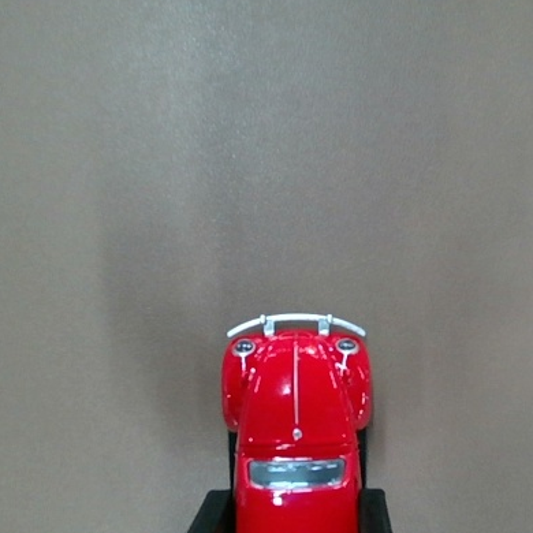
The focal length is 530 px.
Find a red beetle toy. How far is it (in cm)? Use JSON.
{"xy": [295, 381], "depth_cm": 14.6}
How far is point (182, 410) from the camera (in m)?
0.176
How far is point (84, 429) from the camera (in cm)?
17.3
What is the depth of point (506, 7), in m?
0.176
